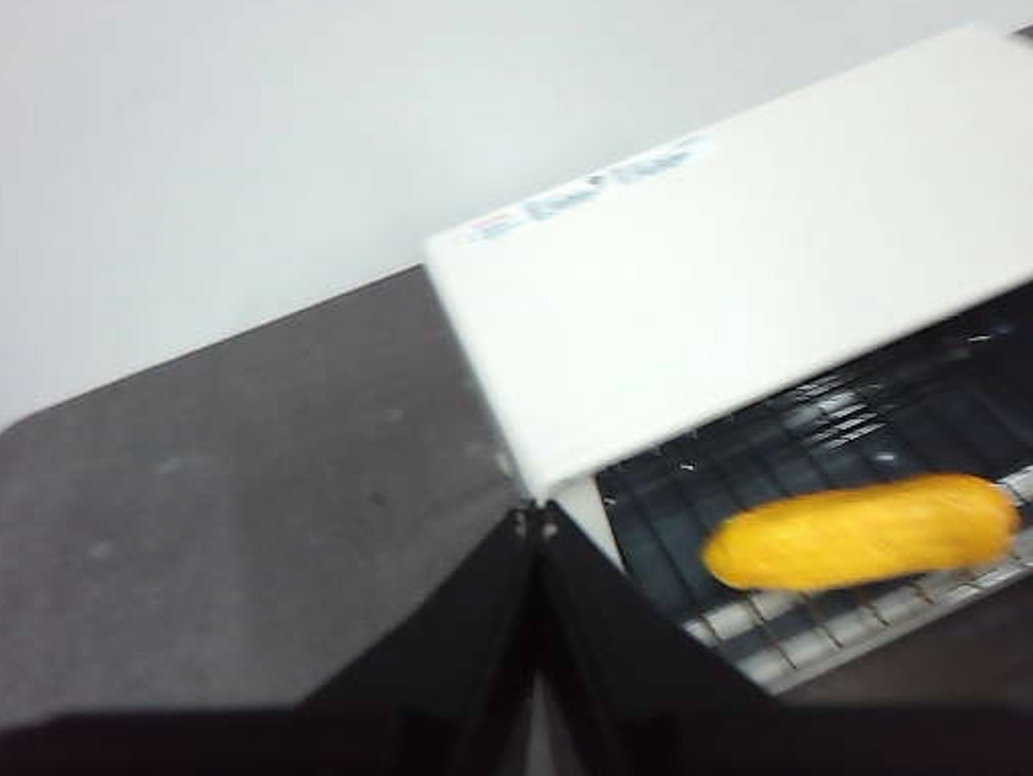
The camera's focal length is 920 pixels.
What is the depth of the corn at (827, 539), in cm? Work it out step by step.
Real size ~ 13.8 cm
Edge pixels: (703, 560), (1013, 509)
Size in the image = sqrt((1013 - 703)**2 + (560 - 509)**2) = 314 px
Depth = focal length * real size / size in the image = 920 * 13.8 / 314 = 40.4 cm
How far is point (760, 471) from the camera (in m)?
0.552
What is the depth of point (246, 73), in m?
0.717
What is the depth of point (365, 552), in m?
0.615
